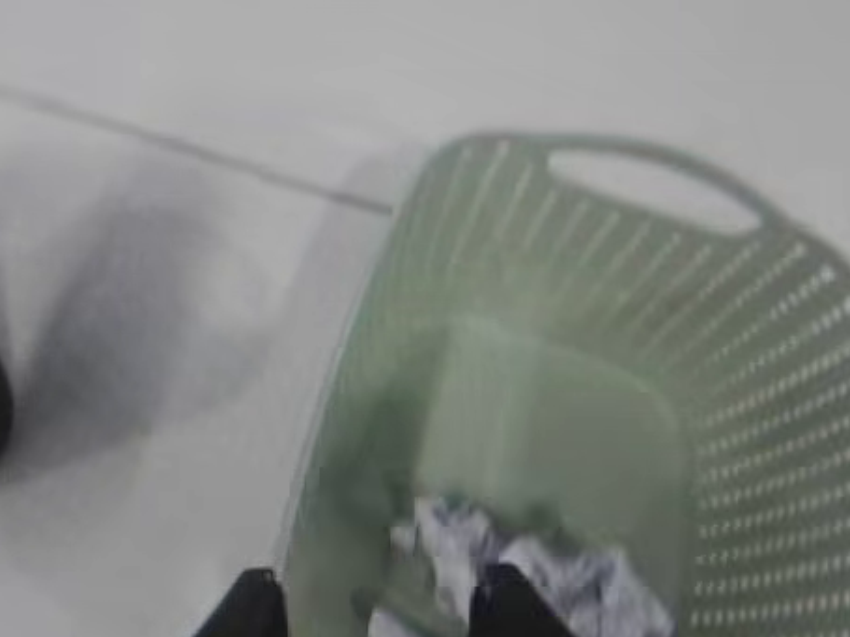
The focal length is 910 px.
left or right for the crumpled waste paper near (522, 606)
=> Right.
